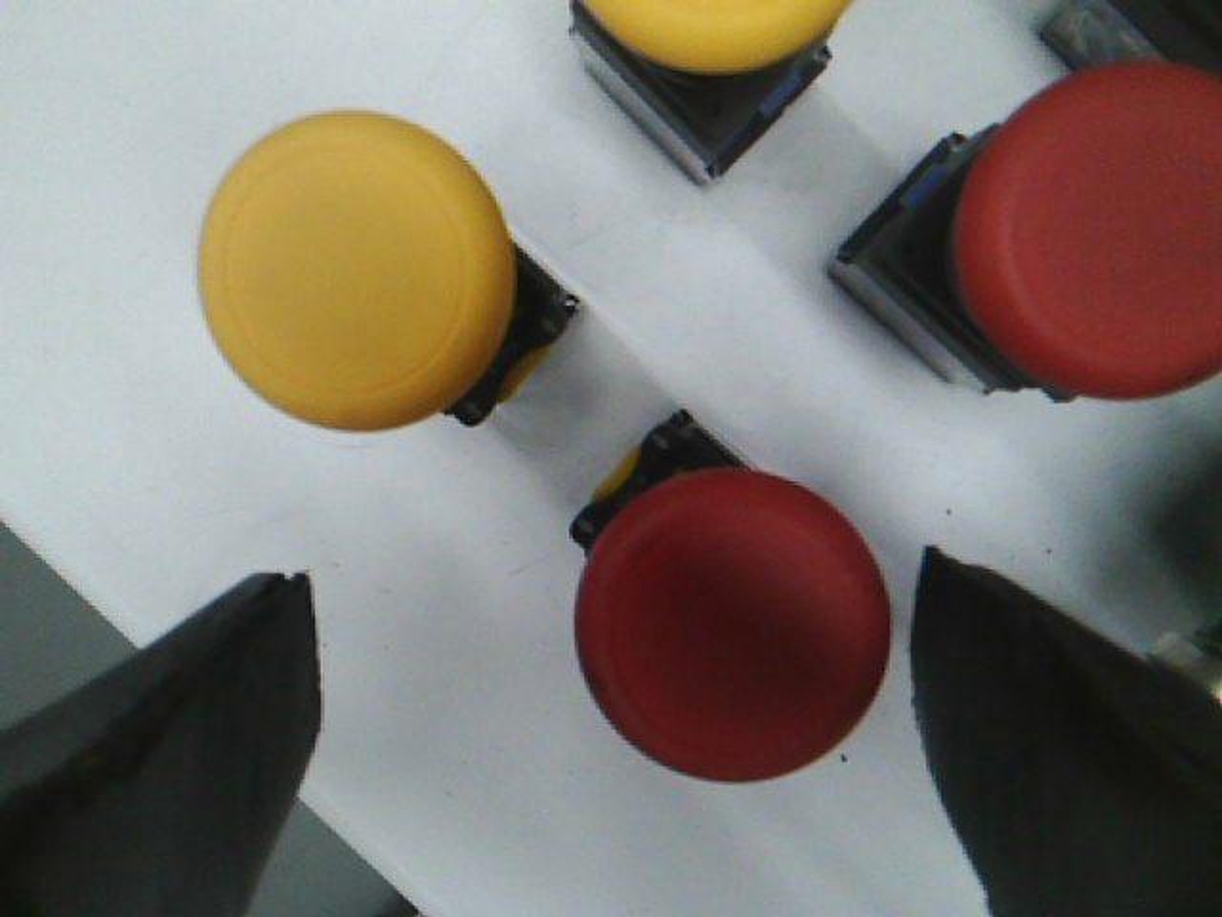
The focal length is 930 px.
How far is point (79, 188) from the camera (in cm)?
18.7
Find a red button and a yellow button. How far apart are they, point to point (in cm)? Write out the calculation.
Red button: pixel (736, 619), depth ≈ 11.2 cm
Yellow button: pixel (358, 281), depth ≈ 11.0 cm
Difference in the image plane ≈ 6.0 cm
Depth difference = 11.2 - 11.0 = 0.2 cm
Total distance = √(difference in the image plane² + depth difference²) = √(6.0² + 0.2²) = 6.0 cm
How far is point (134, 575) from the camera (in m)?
0.193
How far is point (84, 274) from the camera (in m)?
0.189
